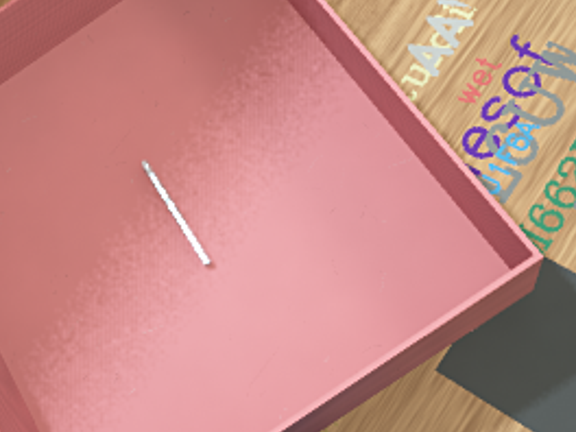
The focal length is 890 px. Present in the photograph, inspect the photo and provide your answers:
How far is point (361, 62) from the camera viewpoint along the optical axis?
1.340ft

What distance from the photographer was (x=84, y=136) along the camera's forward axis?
1.512 ft

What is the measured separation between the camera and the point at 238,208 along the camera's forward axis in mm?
432

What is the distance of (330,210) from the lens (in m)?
0.424

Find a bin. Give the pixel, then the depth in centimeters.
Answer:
(105, 262), 43.4 centimeters

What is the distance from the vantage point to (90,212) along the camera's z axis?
445mm
